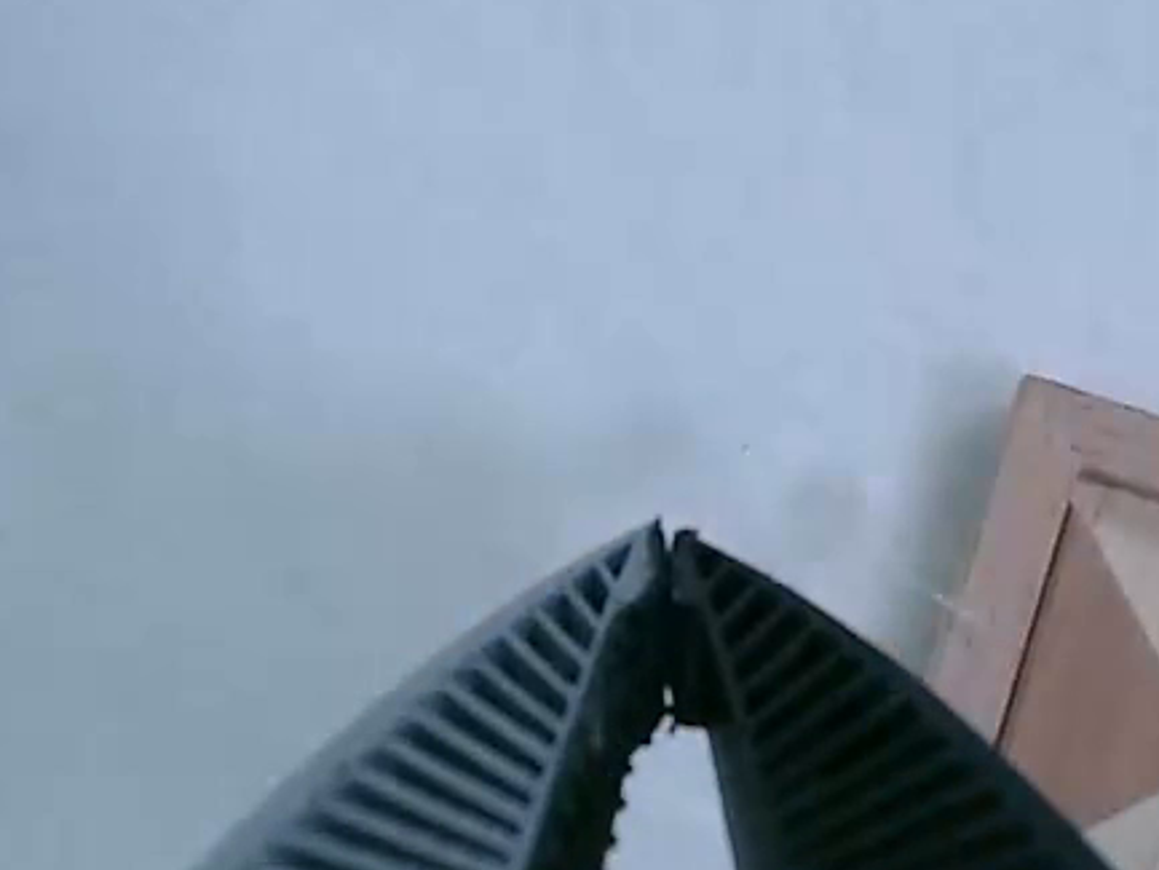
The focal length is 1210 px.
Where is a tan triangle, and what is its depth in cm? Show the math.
Position in the image: (1098, 729)
Edge pixels: (1009, 709), (1146, 636)
Size in pixels = √((1146 - 1009)² + (709 - 636)²) = 155 px
Real size ≈ 2.0 cm
Depth = focal length · real size / size in pixels = 1210 · 2.0 / 155 = 15.6 cm
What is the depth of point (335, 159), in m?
0.183
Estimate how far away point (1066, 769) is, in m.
0.158
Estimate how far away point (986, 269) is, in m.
0.171
